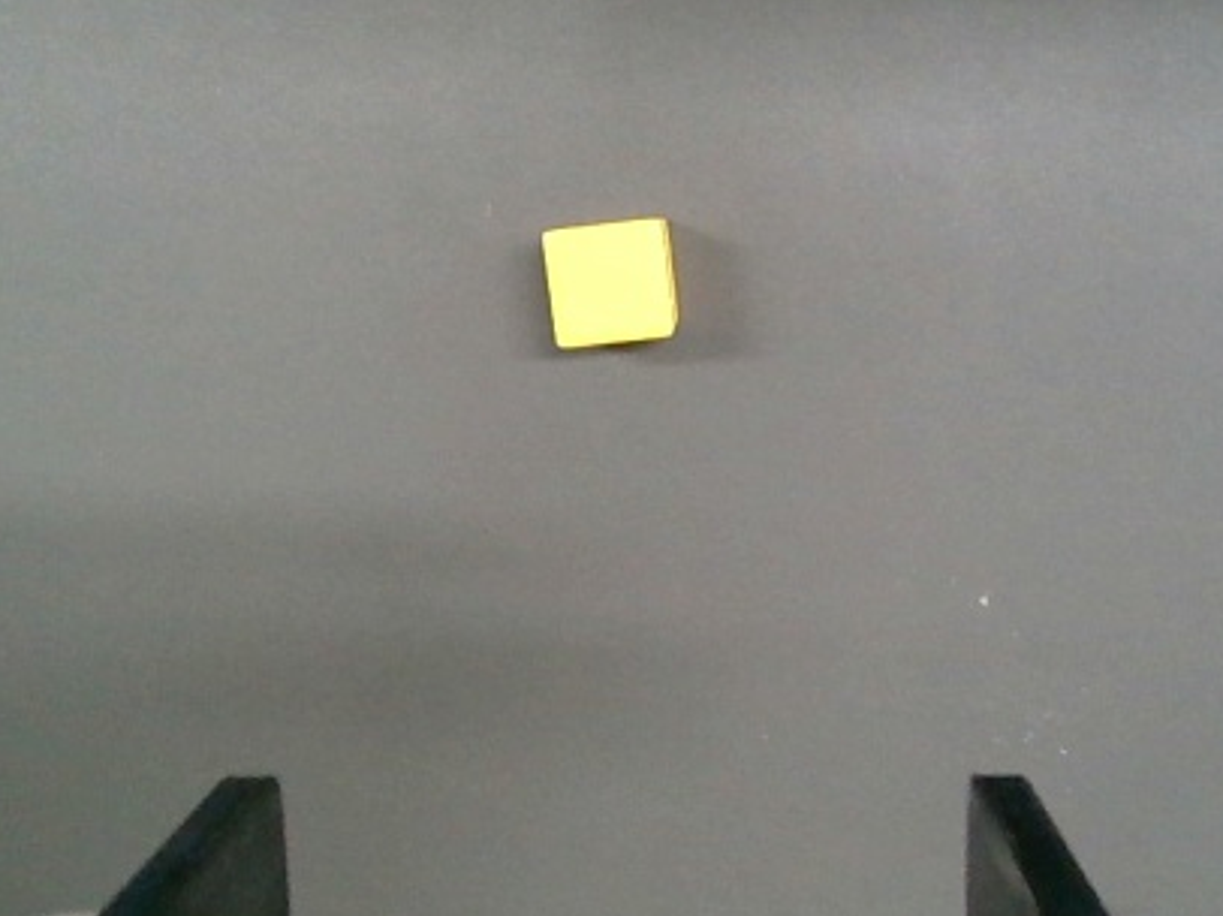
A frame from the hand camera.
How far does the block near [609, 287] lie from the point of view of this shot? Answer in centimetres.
48.9 cm
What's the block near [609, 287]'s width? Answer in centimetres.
5.5 cm
